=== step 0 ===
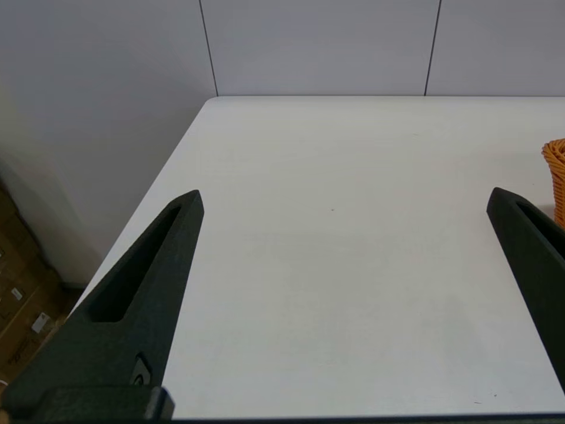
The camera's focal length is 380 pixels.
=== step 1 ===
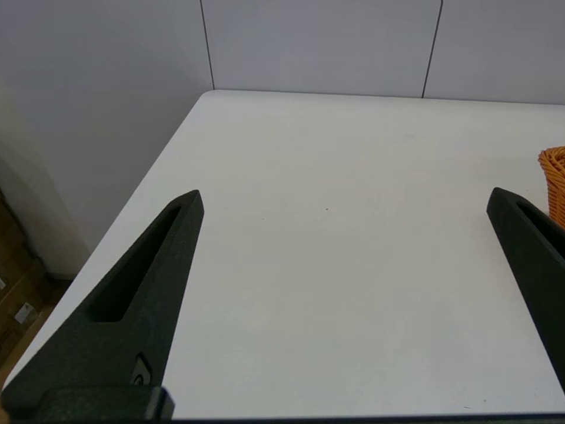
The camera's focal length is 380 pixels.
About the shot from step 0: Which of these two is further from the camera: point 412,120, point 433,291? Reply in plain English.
I think point 412,120.
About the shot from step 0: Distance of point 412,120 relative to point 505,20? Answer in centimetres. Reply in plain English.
My estimate is 23.5 cm.
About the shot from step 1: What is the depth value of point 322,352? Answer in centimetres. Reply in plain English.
It's roughly 31.4 cm from the lens.
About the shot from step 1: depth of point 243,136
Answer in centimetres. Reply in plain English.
59.0 cm or so.
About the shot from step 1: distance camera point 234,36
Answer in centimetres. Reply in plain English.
Estimated at 66.3 cm.
